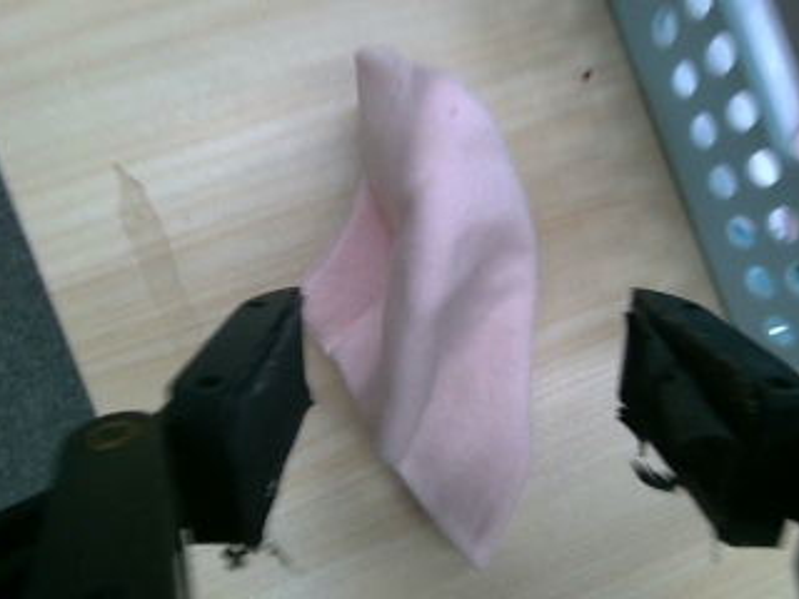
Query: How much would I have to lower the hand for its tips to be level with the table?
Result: 51 mm
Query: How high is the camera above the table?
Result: 163 mm
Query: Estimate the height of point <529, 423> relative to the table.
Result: 0 mm
